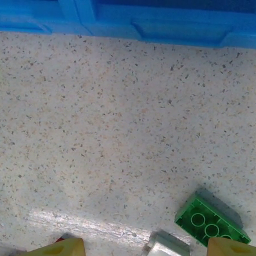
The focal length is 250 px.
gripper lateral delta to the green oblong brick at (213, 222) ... right: 6.5 centimetres
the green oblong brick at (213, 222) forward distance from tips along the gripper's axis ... 11.4 centimetres
